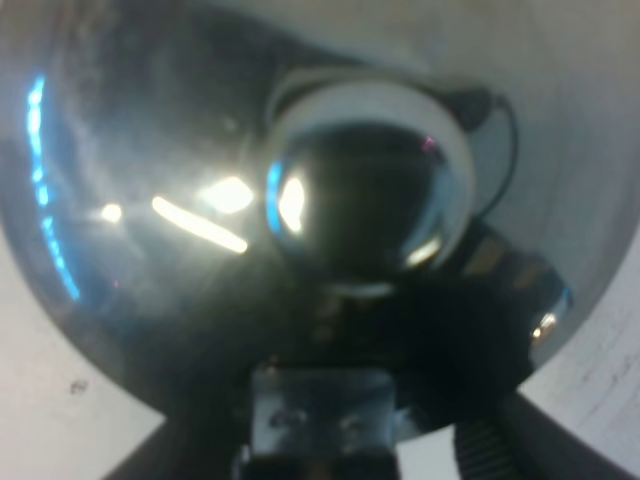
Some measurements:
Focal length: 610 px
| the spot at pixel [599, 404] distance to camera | 17.9 centimetres |
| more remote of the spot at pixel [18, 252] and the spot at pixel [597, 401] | the spot at pixel [597, 401] |
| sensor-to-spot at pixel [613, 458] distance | 18.3 centimetres |
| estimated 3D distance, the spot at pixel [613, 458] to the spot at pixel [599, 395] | 2.1 centimetres |
